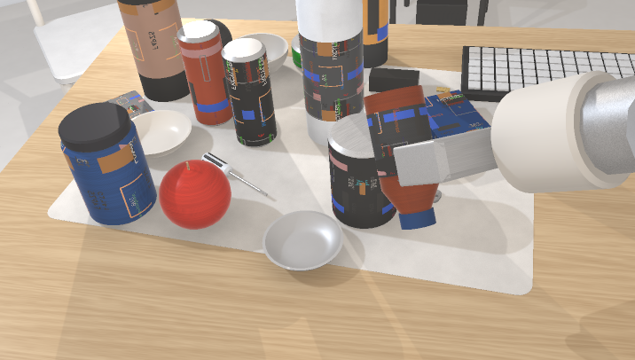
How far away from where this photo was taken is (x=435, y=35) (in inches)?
39.08

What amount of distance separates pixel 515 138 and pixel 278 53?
628 mm

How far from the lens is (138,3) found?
0.794m

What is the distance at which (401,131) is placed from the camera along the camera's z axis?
49.4 cm

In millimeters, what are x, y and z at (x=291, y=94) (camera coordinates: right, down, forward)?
(-38, -123, 890)

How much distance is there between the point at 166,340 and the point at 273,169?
258 millimetres

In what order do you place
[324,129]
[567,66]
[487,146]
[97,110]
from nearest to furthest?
[487,146] < [97,110] < [324,129] < [567,66]

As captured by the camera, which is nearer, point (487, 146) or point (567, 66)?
point (487, 146)

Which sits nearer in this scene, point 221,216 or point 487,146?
point 487,146

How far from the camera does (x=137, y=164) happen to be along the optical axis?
67.6 cm

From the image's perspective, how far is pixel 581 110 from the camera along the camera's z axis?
34.5 cm

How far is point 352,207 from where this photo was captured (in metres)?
0.657

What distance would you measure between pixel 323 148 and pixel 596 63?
0.418 meters

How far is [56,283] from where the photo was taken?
2.139 ft

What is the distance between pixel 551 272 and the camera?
0.620 metres

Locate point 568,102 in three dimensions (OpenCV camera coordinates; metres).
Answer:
(0.142, -0.044, 0.345)

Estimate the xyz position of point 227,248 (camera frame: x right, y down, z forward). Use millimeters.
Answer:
(-98, 75, 673)

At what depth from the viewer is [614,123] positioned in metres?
0.327

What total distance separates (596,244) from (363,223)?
24.6cm

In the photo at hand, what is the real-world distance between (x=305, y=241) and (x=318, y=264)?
50 mm

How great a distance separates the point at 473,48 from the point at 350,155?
0.410 metres

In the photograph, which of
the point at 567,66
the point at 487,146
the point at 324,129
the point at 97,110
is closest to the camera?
the point at 487,146
